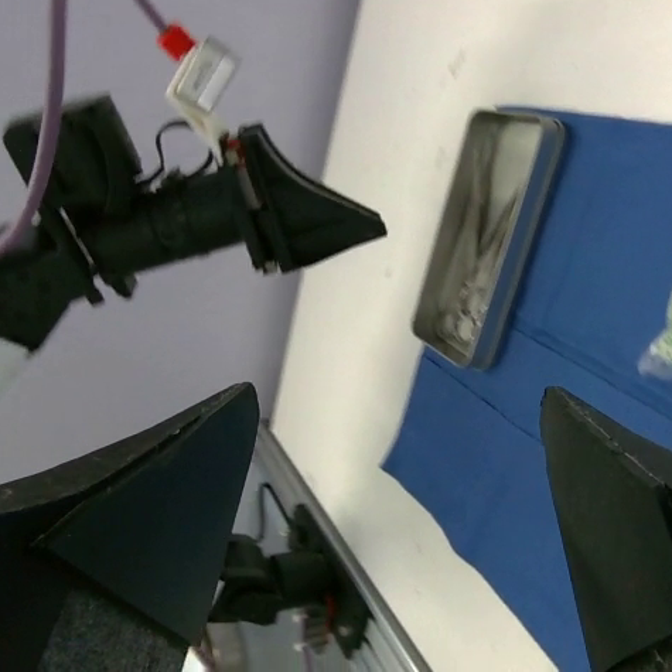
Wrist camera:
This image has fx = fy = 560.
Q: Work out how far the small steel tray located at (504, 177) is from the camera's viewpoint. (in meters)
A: 0.461 meters
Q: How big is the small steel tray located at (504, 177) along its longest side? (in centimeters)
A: 20.9 centimeters
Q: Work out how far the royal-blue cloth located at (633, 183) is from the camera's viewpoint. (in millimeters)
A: 363 millimeters
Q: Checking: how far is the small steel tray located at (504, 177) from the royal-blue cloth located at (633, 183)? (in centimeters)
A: 12.4 centimeters
